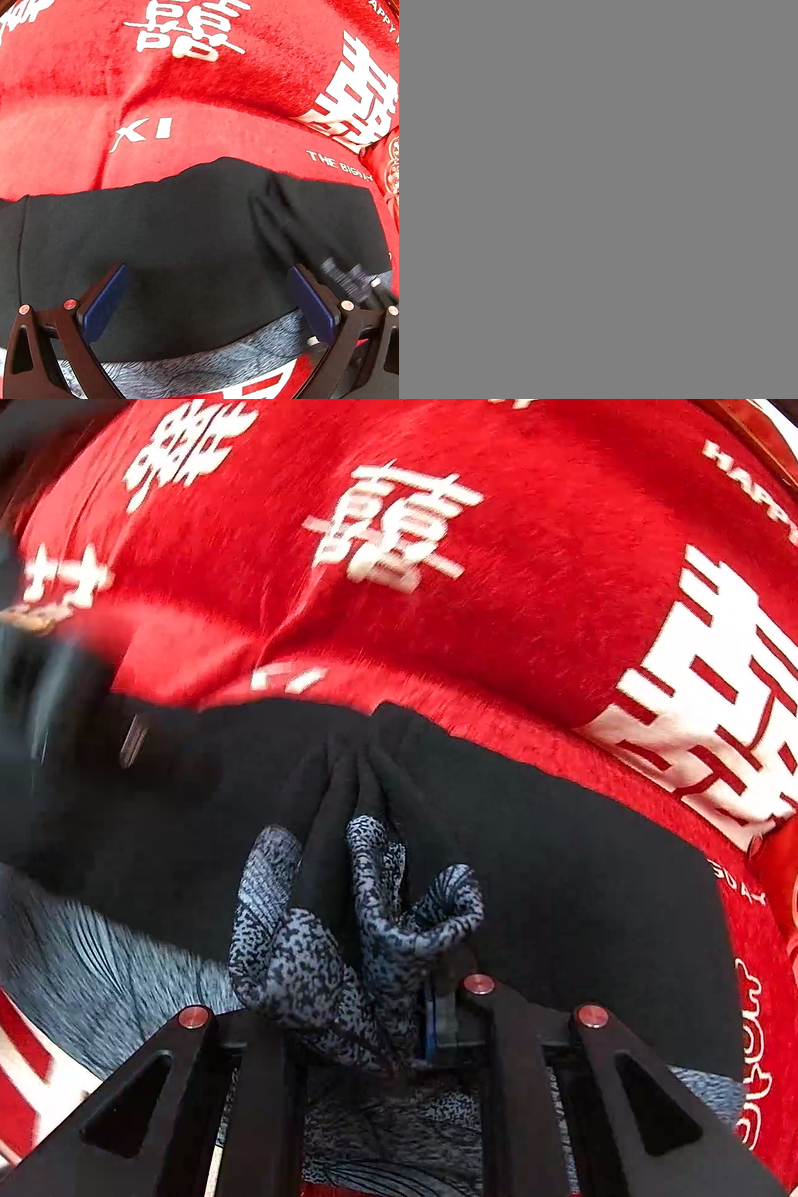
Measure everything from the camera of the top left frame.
How far from the pants at (190, 239) is the point at (352, 288), in centimeters? Round it.
Answer: 15
Say how far the red blanket at (206, 92) is from the point at (209, 73). Measure in centimeters. Round it.
Answer: 4
Depth to the red blanket at (206, 92), please. Measure in centimeters. Round it.
Answer: 28
Please tell me the depth of the point at (209, 73) as seen from the camera. Measure in centimeters. Round it.
Answer: 25
